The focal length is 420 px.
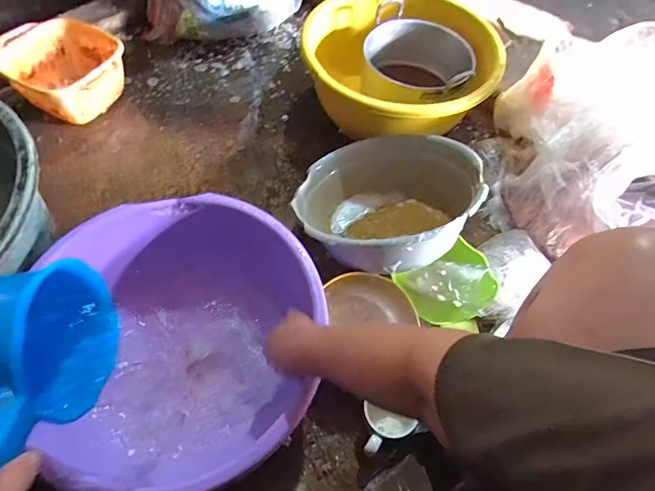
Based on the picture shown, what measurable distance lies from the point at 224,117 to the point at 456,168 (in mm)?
566

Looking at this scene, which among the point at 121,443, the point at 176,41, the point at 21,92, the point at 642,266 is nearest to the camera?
the point at 642,266

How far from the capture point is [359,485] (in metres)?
0.648

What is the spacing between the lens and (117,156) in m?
0.947

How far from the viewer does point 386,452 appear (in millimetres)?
665

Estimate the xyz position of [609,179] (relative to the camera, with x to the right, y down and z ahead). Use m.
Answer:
(0.474, -0.110, 0.732)

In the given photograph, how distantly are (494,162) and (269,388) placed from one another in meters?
0.666

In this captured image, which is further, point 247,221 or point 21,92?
point 21,92

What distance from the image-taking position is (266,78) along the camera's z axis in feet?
3.615

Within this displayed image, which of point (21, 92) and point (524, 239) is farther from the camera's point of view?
point (21, 92)

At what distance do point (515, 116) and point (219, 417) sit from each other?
0.829 meters

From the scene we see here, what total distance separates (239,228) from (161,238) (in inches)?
6.30

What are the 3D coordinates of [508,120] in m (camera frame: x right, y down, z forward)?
(0.398, -0.276, 0.952)

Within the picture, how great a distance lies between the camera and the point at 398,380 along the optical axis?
0.361 meters

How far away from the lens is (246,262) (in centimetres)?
69.4

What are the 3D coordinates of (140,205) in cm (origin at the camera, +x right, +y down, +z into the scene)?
(-30.0, -6.4, 66.8)

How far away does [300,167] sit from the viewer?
0.948 meters

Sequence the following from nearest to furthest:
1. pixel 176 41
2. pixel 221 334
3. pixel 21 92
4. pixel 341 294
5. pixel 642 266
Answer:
pixel 642 266 → pixel 221 334 → pixel 341 294 → pixel 21 92 → pixel 176 41

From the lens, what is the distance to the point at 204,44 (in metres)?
1.155

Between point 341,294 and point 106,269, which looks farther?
point 341,294

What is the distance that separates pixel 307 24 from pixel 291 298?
0.625 meters

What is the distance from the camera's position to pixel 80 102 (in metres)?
0.901

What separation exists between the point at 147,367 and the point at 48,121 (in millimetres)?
680
